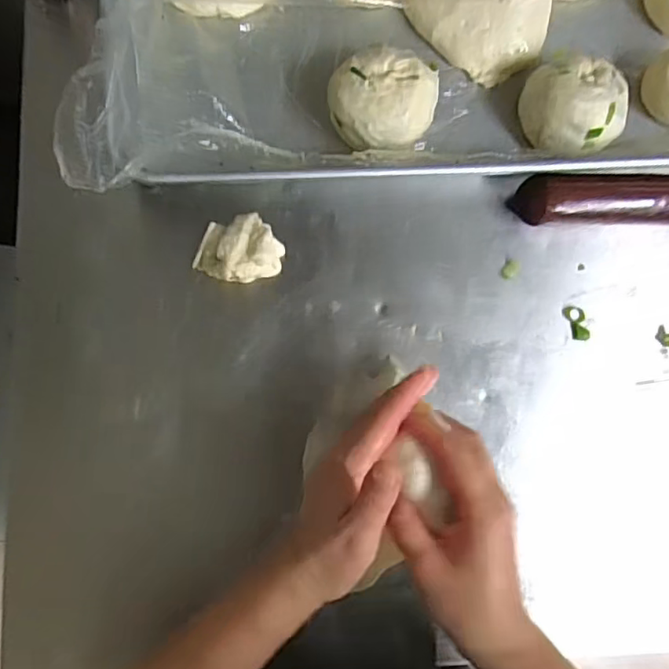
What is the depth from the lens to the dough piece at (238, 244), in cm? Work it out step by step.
Edges: (196, 252), (285, 252)
Physical size parallel to the image plane ≈ 6.5 cm
Apparent size = 285 - 196 = 89 px
Focal length ≈ 580 px
Distance = focal length × physical size / apparent size = 580 × 6.5 / 89 = 42.4 cm
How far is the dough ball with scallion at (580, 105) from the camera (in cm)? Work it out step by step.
Edges: (517, 105), (629, 105)
Physical size parallel to the image plane ≈ 8.6 cm
Apparent size = 629 - 517 = 112 px
Distance = focal length × physical size / apparent size = 580 × 8.6 / 112 = 44.5 cm
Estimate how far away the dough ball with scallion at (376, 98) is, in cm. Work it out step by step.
Edges: (327, 98), (438, 98)
Physical size parallel to the image plane ≈ 8.3 cm
Apparent size = 438 - 327 = 111 px
Distance = focal length × physical size / apparent size = 580 × 8.3 / 111 = 43.4 cm
